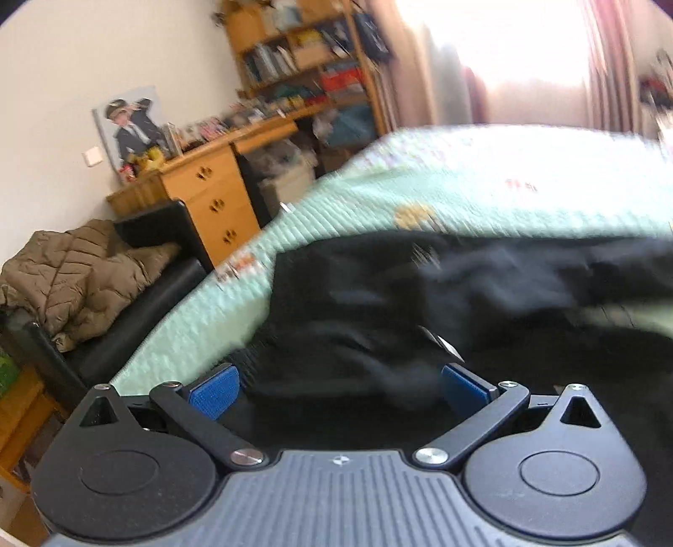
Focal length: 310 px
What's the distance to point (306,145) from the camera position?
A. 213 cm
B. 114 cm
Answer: A
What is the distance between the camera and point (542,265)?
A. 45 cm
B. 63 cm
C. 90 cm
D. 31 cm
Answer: D
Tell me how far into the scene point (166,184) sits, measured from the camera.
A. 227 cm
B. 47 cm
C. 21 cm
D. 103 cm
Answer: D
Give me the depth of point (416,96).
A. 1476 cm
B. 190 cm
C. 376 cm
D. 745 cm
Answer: B
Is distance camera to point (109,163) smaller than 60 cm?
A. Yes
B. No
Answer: B
